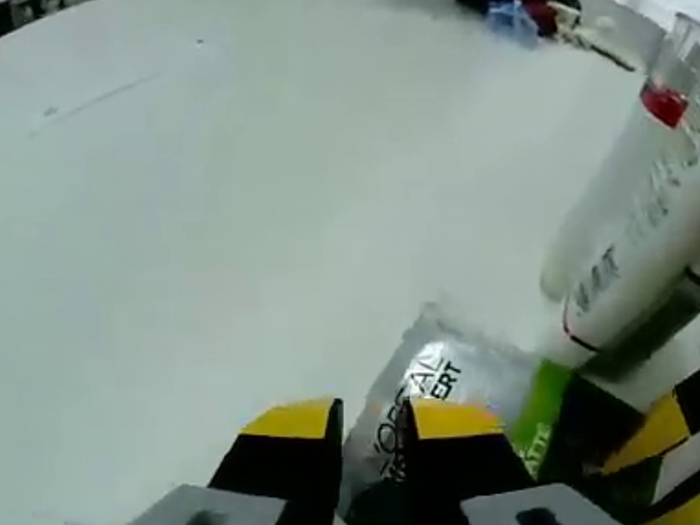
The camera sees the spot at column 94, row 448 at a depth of 0.122 meters.
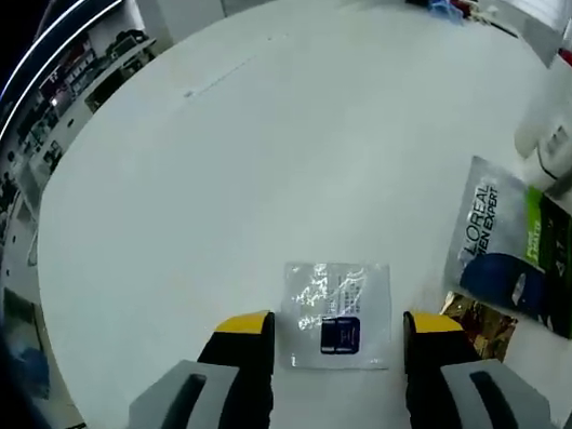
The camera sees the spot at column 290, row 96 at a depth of 0.226 meters.
